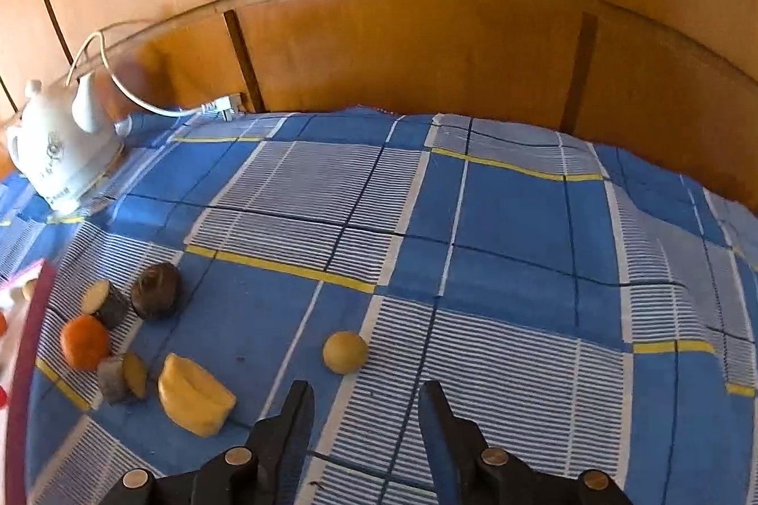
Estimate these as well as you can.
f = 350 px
1. For a robot that picked up the blue checked cloth seen at column 608, row 313, which way would it carry it to reach the small yellow fruit seen at column 345, row 352, left or right in the frame? Format: JSON
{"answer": "left"}
2. Does the small yellow fruit seen at column 345, row 352 exceed the width that fits between gripper fingers opened to 4 centimeters? Format: JSON
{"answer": false}
